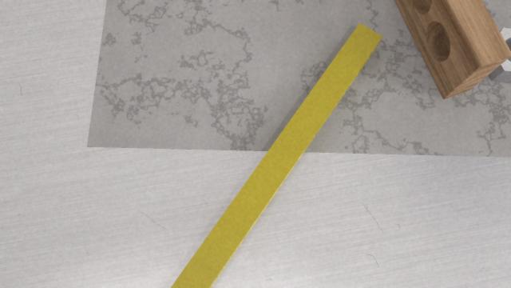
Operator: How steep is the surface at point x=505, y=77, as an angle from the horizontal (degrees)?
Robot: about 90°
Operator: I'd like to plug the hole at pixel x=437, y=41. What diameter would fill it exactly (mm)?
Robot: about 32 mm
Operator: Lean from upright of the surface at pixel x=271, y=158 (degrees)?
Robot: about 90°
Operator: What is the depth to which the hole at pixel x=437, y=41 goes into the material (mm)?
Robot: about 15 mm
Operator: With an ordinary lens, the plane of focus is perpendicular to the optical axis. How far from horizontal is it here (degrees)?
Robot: about 16°
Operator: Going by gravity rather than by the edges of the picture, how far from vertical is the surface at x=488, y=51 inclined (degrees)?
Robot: about 90°
